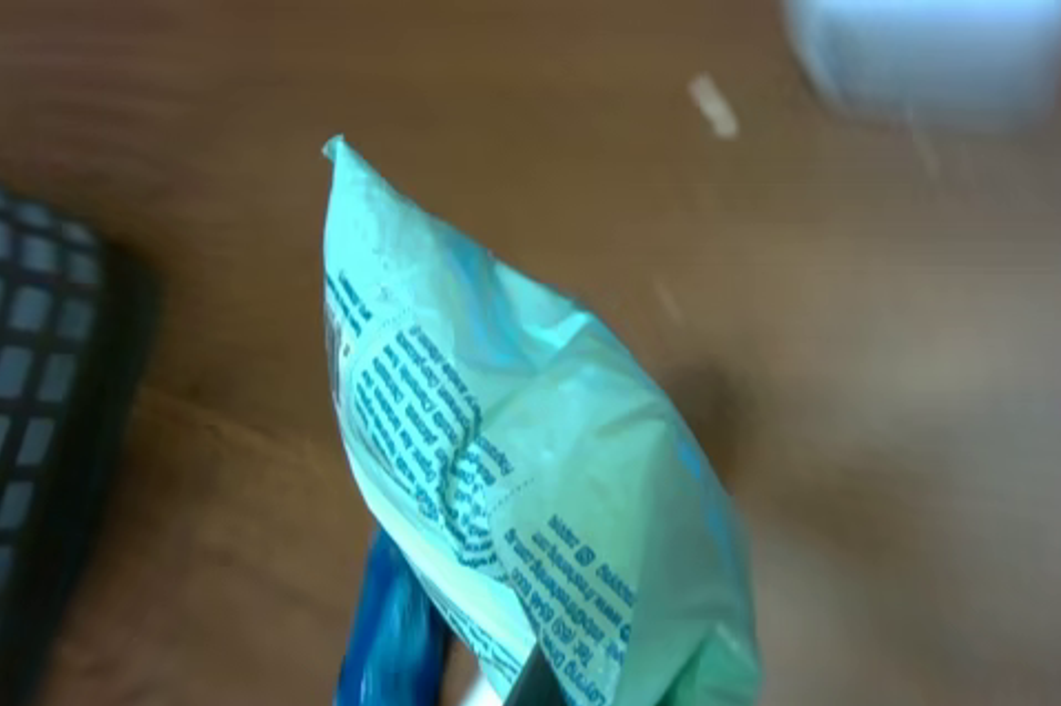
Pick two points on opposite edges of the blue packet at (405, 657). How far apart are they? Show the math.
Real size ≈ 4.1 cm
Edges: (348, 645), (441, 666)
Size in the image = √((441 − 348)² + (666 − 645)²) = 95 px
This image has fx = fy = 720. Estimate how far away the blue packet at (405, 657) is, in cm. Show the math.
Depth = focal length × real size / size in the image = 720 × 4.1 / 95 = 31.1 cm
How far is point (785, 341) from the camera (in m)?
0.300
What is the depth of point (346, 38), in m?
0.420
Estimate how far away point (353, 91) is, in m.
0.411
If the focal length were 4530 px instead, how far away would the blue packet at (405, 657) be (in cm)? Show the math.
Depth = focal length × real size / size in the image = 4530 × 4.1 / 95 = 195.5 cm
